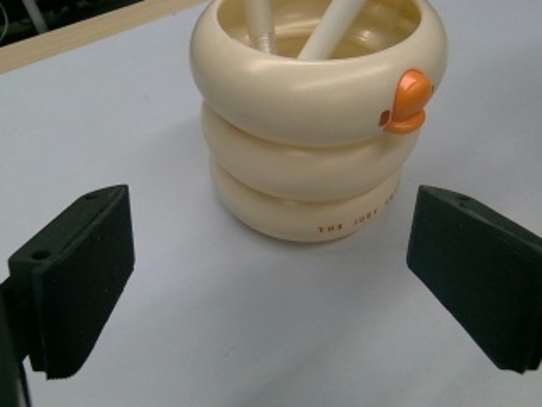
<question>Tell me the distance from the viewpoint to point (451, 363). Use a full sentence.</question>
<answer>The depth of point (451, 363) is 6.1 inches.</answer>
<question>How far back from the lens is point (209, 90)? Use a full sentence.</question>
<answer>The z-distance from the camera to point (209, 90) is 5.4 inches.</answer>
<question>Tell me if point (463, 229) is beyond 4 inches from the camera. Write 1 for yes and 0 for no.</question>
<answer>0</answer>
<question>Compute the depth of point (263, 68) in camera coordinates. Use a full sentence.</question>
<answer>Looking through the camera, point (263, 68) is about 4.8 inches away.</answer>
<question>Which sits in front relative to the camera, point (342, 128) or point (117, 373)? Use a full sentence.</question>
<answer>Between point (342, 128) and point (117, 373), the one more in the foreground is point (342, 128).</answer>
